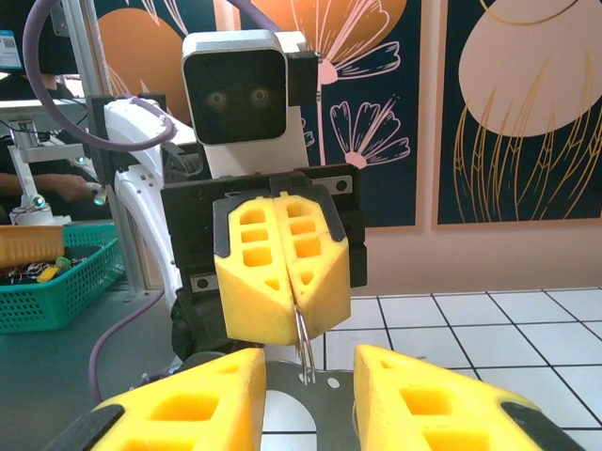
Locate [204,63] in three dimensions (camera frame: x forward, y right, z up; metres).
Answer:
(0.145, -0.038, 0.065)

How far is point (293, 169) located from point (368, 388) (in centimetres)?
14.0

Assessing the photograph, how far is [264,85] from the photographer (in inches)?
6.17

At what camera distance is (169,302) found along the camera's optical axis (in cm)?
43.4

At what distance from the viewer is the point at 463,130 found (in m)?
0.67

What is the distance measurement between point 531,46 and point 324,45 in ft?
1.15

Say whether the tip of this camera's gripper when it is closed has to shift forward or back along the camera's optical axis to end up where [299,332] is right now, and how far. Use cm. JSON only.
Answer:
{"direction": "forward", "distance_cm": 2.3}

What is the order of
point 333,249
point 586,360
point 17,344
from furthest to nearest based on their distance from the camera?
point 17,344 → point 586,360 → point 333,249

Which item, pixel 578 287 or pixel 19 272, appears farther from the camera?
pixel 578 287

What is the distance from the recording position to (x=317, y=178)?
19.5 centimetres

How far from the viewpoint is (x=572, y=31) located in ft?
2.01

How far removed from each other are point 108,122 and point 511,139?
0.66 m

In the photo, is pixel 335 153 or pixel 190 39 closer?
pixel 190 39

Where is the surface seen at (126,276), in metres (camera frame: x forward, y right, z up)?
(0.849, -0.400, -0.109)

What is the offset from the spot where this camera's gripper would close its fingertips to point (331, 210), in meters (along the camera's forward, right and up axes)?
(0.061, 0.011, 0.042)

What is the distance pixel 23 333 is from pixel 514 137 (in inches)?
37.34

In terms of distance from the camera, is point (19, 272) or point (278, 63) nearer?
point (278, 63)

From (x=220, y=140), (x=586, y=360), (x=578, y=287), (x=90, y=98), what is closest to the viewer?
(x=220, y=140)

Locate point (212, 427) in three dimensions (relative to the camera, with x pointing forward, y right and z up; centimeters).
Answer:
(5.8, -1.4, -3.1)

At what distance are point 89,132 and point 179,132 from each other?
14.9cm

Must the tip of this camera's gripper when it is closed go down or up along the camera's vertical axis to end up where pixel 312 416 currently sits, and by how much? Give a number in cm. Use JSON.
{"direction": "down", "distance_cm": 18.6}

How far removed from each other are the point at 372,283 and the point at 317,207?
63.3 cm

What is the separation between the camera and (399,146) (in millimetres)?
687

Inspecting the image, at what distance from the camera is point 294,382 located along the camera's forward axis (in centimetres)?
48.9

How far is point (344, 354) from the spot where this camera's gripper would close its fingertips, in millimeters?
480

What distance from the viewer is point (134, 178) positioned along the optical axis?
0.47m

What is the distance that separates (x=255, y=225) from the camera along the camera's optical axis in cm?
14.7
